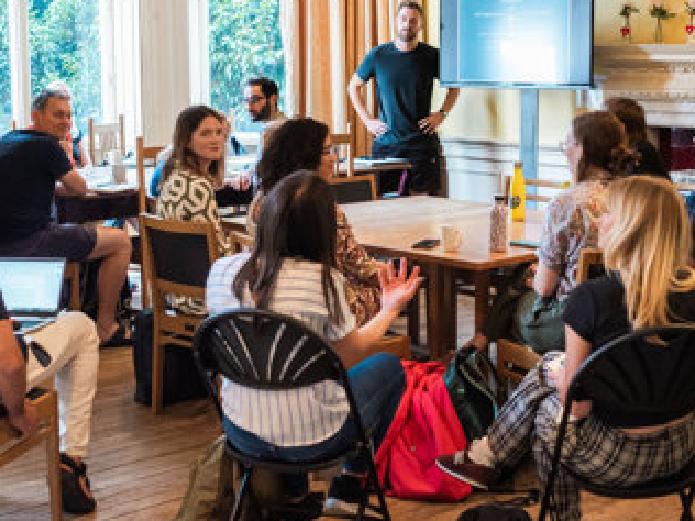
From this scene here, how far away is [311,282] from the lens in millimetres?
3156

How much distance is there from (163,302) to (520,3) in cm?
352

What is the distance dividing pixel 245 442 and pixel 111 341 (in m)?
2.91

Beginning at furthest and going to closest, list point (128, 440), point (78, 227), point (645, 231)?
point (78, 227), point (128, 440), point (645, 231)

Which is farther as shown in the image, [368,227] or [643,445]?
[368,227]

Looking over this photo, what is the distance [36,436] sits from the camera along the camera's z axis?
3528 millimetres

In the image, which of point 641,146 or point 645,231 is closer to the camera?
point 645,231

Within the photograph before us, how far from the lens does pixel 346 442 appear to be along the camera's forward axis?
311 centimetres

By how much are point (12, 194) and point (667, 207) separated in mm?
3365

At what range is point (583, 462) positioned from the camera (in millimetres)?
2982

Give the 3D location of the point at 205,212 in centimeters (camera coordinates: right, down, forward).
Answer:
(-49, -17, 469)

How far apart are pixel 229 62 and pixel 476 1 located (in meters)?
1.65

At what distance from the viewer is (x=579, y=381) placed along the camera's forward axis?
285cm

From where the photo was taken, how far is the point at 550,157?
7.81 metres

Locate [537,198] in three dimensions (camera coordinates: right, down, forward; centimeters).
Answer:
(82, -27, 577)

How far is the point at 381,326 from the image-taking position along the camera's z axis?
3.28 m

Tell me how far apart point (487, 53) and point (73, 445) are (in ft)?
14.5

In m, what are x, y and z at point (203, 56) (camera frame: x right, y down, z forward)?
(-0.88, -1.25, 8.30)

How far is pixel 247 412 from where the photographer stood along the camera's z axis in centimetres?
310

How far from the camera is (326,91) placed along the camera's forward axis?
8384 millimetres

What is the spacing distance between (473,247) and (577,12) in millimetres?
2806

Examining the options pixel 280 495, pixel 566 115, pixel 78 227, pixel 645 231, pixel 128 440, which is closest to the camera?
pixel 645 231

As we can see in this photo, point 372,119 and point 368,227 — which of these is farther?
point 372,119
